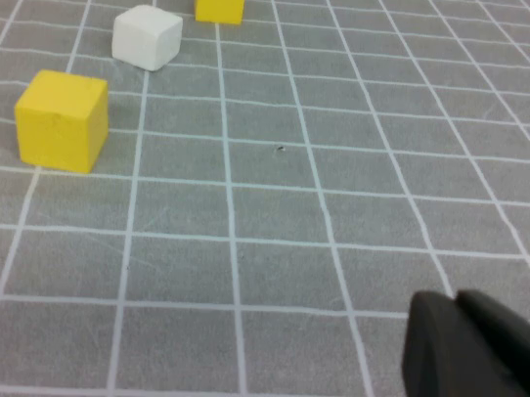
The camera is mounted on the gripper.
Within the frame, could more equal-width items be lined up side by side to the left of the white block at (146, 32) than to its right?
no
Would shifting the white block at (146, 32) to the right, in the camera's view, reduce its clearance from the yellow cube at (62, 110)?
no
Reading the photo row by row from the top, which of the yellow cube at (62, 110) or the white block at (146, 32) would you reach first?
the white block
